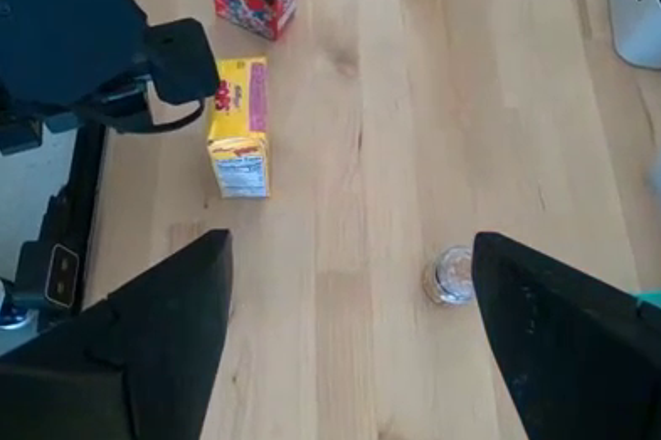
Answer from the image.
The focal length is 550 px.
distance camera to the yellow carton	15 in
